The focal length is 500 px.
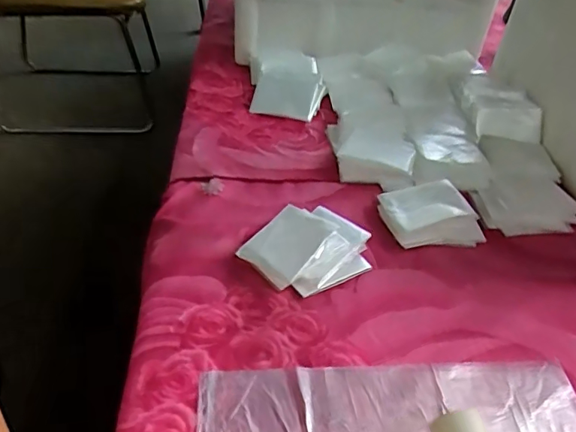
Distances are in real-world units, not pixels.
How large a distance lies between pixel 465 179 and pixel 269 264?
0.26m

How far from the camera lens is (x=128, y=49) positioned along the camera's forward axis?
4.889 ft

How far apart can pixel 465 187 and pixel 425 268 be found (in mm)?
129

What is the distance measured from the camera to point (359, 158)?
1.883 ft

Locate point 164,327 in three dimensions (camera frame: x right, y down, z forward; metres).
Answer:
(-0.106, 0.095, 0.426)

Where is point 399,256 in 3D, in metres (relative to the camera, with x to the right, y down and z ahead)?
(0.111, 0.040, 0.496)

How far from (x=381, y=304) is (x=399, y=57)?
0.40 meters

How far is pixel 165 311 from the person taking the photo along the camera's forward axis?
0.44m

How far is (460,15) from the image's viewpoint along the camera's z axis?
72.6 centimetres

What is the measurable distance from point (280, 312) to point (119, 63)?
1.41m

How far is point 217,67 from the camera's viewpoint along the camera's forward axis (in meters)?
0.77

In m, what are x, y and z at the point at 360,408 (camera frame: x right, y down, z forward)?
(0.055, 0.147, 0.382)

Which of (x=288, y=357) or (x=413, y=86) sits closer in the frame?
(x=288, y=357)

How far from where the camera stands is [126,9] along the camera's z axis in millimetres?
1163

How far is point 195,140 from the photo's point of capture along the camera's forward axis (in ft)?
2.10

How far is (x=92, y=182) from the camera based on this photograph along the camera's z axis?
1.67m

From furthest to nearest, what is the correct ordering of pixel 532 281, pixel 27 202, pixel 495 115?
pixel 27 202, pixel 495 115, pixel 532 281

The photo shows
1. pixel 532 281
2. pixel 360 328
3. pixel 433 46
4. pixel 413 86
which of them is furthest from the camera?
pixel 433 46

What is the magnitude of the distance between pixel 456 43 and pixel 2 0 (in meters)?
0.95

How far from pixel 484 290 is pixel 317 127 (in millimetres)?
307

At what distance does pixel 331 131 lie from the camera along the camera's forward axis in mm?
650

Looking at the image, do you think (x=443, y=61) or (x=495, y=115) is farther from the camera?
(x=443, y=61)

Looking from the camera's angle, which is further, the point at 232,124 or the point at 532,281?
the point at 232,124
